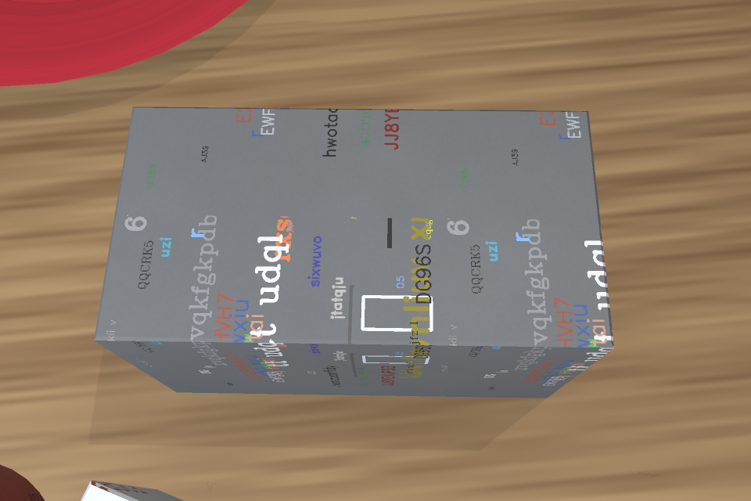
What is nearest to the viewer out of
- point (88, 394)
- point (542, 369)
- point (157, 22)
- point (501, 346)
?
point (501, 346)

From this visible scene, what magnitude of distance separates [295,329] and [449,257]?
0.041 meters

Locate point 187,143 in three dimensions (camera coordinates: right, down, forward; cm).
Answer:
(-4.9, -2.8, 18.2)

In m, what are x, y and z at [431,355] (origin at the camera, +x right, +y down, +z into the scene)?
(0.014, 0.026, 0.173)

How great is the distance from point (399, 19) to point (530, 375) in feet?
0.530

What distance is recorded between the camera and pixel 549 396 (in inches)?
9.03

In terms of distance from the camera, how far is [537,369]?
0.187 m

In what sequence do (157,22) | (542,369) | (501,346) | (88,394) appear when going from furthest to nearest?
(157,22) → (88,394) → (542,369) → (501,346)

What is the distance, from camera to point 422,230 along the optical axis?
17.2cm

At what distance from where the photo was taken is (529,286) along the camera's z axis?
167 mm

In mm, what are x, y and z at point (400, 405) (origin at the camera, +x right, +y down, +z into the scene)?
(8, 51, 229)

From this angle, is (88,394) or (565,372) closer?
(565,372)

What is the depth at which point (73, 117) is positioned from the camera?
270mm

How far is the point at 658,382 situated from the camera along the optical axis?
0.231m

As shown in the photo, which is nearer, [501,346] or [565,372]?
[501,346]

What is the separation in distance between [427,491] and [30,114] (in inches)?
8.02

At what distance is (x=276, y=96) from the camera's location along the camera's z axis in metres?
0.272

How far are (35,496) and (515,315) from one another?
154 millimetres

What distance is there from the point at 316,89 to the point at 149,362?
13.3cm

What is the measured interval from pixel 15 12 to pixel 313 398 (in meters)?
0.196

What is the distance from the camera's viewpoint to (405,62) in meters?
0.278

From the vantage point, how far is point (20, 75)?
0.839 ft
